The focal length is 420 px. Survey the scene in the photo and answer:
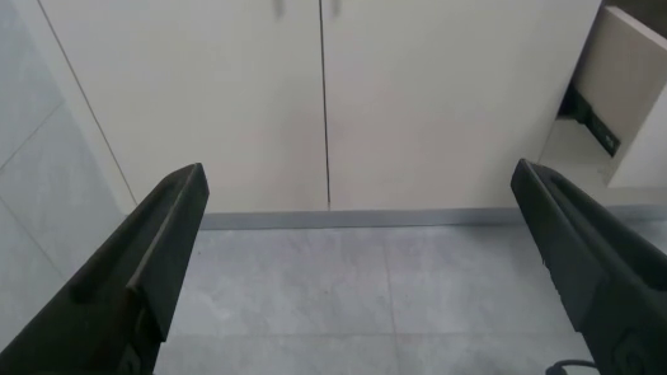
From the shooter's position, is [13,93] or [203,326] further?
[203,326]

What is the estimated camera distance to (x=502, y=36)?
0.662m

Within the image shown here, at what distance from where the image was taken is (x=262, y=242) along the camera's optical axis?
1.013m

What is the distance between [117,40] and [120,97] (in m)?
0.107

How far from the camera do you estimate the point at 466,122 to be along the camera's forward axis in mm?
777

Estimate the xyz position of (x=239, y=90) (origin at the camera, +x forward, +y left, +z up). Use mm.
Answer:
(720, 163, 166)

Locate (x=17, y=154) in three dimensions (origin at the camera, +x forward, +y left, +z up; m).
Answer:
(0.604, 0.464, 0.048)

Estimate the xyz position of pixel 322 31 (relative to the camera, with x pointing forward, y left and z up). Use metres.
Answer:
(0.650, 0.019, 0.242)

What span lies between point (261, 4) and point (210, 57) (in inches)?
4.88

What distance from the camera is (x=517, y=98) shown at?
74.2cm

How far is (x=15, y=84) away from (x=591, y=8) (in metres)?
0.865

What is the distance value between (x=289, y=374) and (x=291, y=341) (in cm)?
6.7

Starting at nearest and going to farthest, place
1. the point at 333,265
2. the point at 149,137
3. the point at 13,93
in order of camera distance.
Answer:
the point at 13,93, the point at 149,137, the point at 333,265

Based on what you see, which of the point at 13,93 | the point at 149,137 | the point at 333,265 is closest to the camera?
the point at 13,93

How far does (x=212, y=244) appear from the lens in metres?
1.008

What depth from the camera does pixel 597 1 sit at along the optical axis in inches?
24.76

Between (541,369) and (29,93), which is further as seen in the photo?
(541,369)

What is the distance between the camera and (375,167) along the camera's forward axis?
0.849 m

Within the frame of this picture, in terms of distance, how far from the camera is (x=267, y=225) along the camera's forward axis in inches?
40.74

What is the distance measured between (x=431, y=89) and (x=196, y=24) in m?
0.397

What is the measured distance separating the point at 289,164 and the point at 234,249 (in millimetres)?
293

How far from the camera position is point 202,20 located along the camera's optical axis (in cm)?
63.4

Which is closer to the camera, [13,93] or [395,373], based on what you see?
[13,93]
